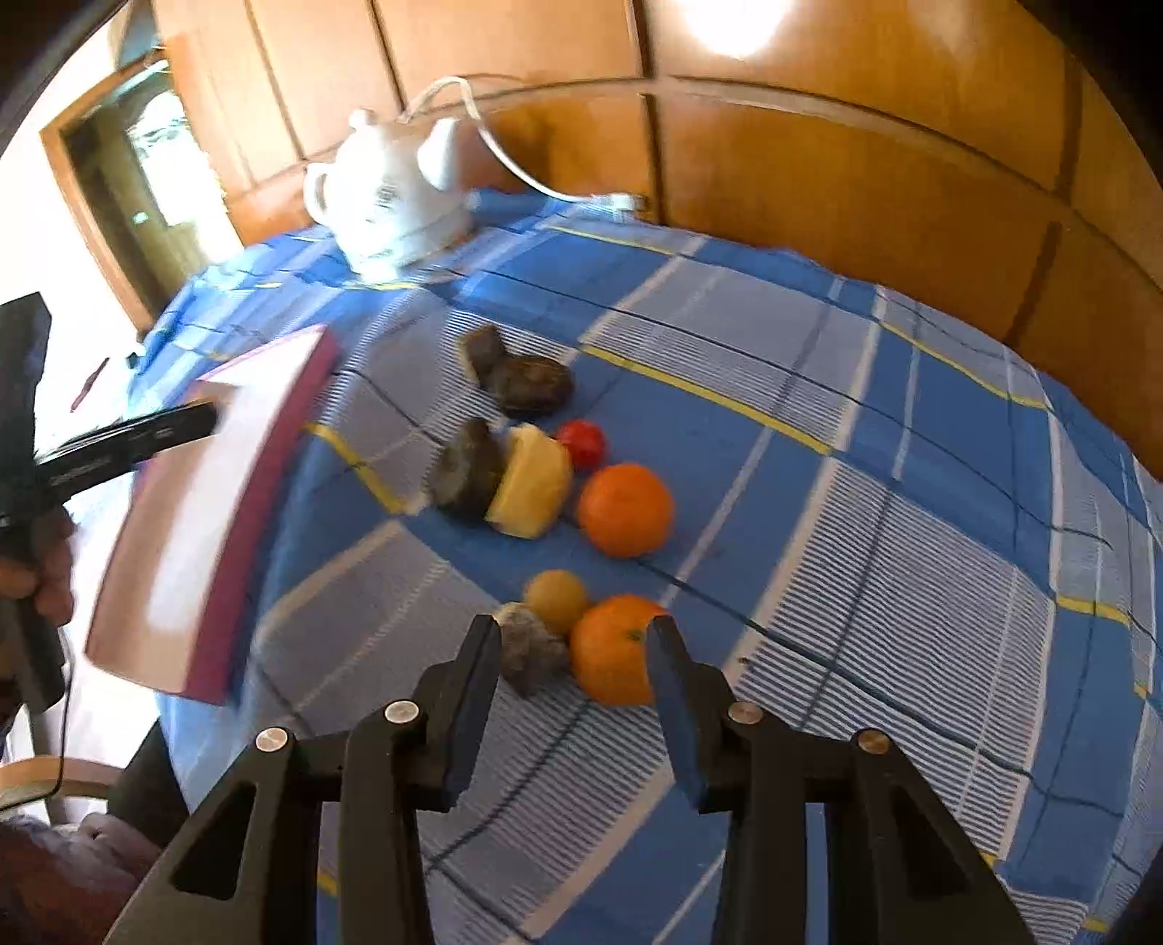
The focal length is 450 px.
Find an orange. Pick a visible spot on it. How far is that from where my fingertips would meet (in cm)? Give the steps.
Where the fingertips would meet: pixel (576, 630), depth ≈ 12.9 cm
Orange: pixel (611, 648), depth ≈ 14.4 cm
Forward = object depth − fingertip depth = 14.4 − 12.9 = 1.5 cm
Right of the fingertips ≈ 1.2 cm
Down from the fingertips ≈ 1.0 cm
Total distance = √(forward² + right² + down²) = √(1.5² + 1.2² + 1.0²) = 2.2 cm
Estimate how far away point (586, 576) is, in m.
0.196
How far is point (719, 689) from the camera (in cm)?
8.0
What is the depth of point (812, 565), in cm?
18.2
